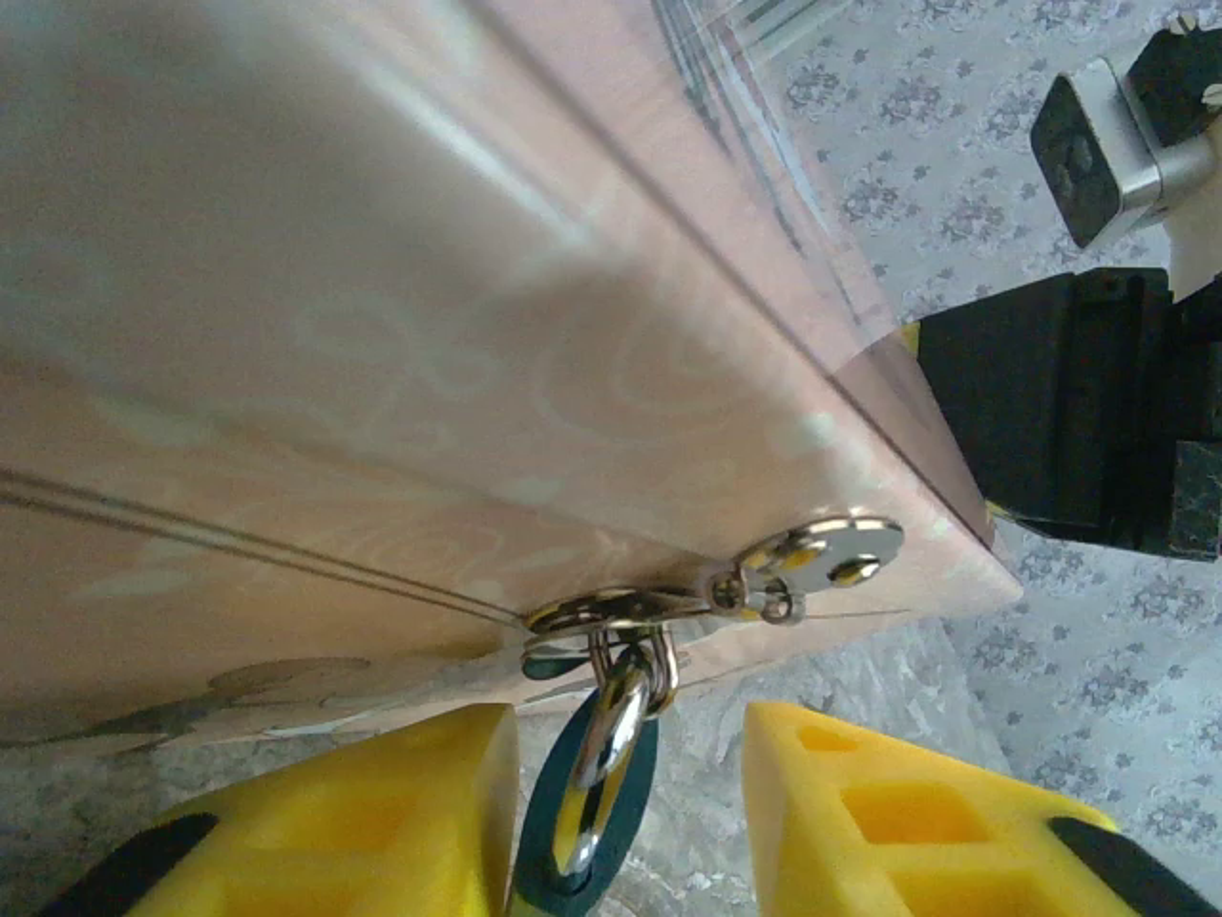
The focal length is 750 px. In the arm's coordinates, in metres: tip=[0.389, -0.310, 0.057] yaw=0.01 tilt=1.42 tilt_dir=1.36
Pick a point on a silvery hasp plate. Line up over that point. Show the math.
Silvery hasp plate: pixel (821, 554)
Spot straight below the gripper: (630, 741)
Error right in the picture ≈ -0.004 m
Error up in the picture ≈ 0.013 m
Picture right, in the arm's axes = (cos(yaw), sin(yaw)) = (cos(0.01), sin(0.01)) = (1.000, 0.010)
Picture up, in the arm's axes = (-sin(yaw), cos(yaw)) = (-0.010, 1.000)
Move = error right × picture right + error up × picture up = -0.004 × (1.000, 0.010) + 0.013 × (-0.010, 1.000) = (-0.004, 0.013) m
Goal = tip + move = (0.389, -0.310) + (-0.004, 0.013) = (0.385, -0.297) m
Distance to move = √((-0.004)² + 0.013²) = 0.014 m
Lined up before moving (within 0.02 m)? 0.014 < 0.02, so yes
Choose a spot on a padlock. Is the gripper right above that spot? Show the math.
Padlock: pixel (592, 793)
Spot straight below the gripper: (630, 741)
Error right in the picture ≈ -0.002 m
Error up in the picture ≈ -0.006 m
Picture right, in the arm's axes = (cos(yaw), sin(yaw)) = (cos(0.01), sin(0.01)) = (1.000, 0.010)
Picture up, in the arm's axes = (-sin(yaw), cos(yaw)) = (-0.010, 1.000)
Move = error right × picture right + error up × picture up = -0.002 × (1.000, 0.010) + (-0.006) × (-0.010, 1.000) = (-0.002, -0.006) m
Goal = tip + move = (0.389, -0.310) + (-0.002, -0.006) = (0.387, -0.316) m
Distance to move = √((-0.002)² + (-0.006)²) = 0.006 m
Lined up (within 0.02 m)? 0.006 < 0.02, so yes
